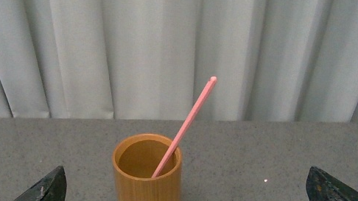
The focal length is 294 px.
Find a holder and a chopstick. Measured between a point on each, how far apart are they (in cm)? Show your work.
Holder: pixel (147, 197), depth ≈ 32.6 cm
Chopstick: pixel (186, 125), depth ≈ 34.0 cm
Difference across the image ≈ 9.0 cm
Depth difference = 34.0 - 32.6 = 1.4 cm
Straight-line distance = √(difference across the image² + depth difference²) = √(9.0² + 1.4²) = 9.1 cm
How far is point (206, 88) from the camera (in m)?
0.322
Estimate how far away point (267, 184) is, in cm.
47.4
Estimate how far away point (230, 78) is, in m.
0.602
